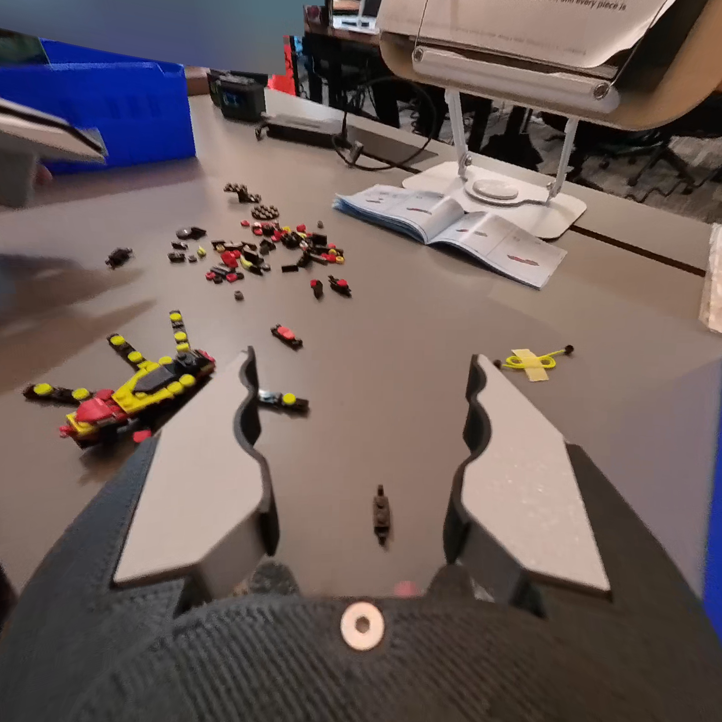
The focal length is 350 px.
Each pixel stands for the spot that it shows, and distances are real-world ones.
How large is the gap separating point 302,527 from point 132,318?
0.724 feet

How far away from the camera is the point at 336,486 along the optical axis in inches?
7.76

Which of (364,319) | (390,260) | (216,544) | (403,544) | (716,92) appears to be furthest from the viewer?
(716,92)

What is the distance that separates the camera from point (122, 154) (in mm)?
489

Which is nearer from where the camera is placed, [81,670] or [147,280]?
[81,670]

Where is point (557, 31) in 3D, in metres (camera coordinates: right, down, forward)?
(0.178, -0.297, 0.336)

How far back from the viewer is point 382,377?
259 mm

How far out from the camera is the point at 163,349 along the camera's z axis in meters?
0.265

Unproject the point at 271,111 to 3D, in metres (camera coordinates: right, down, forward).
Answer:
(-0.179, -0.500, 0.747)

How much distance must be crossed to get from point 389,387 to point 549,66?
0.347m

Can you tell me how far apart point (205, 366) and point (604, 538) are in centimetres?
22.7

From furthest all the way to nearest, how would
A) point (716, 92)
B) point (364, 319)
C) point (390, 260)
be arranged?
point (716, 92) → point (390, 260) → point (364, 319)

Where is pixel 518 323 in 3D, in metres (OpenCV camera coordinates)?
(0.140, -0.032, 0.314)

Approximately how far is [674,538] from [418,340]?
0.198 meters

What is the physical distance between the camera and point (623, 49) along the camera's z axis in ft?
1.006

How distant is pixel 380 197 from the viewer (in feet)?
1.525

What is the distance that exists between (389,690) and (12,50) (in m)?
0.698

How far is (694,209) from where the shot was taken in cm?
248.0

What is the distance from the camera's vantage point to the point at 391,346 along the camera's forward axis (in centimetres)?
28.3

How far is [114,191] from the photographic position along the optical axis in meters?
0.443

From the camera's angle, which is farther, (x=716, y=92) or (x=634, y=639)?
(x=716, y=92)

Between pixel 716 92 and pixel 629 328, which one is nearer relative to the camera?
pixel 629 328

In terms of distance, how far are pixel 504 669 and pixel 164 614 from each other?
0.162 feet
